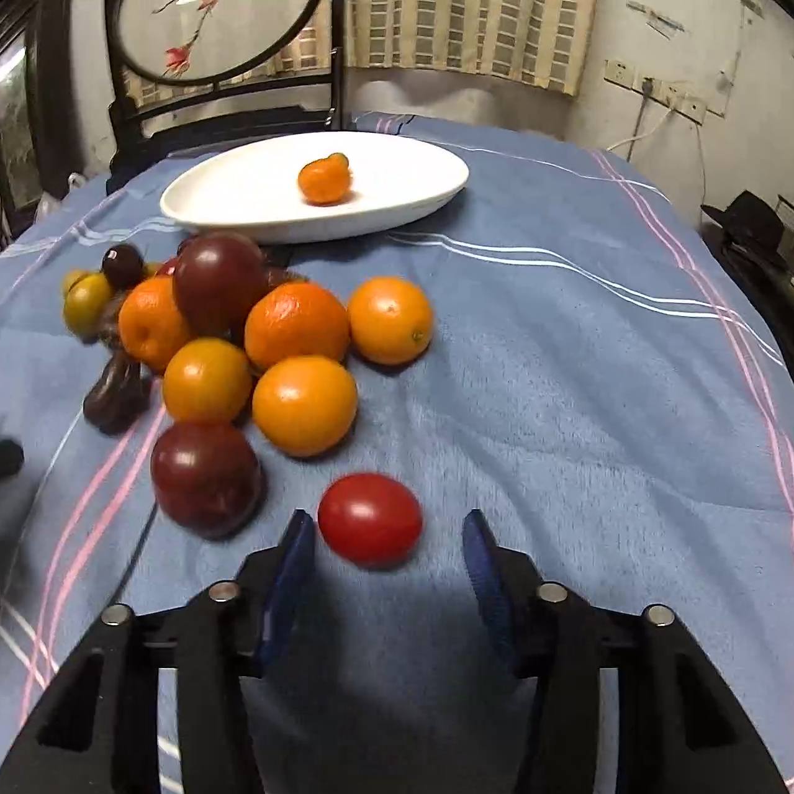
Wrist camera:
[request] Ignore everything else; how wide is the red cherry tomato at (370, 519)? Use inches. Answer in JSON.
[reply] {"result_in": 1.2}
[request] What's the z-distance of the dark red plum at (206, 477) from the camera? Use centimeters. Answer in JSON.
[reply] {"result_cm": 10.1}
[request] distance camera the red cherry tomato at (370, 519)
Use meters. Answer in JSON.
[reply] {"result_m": 0.103}
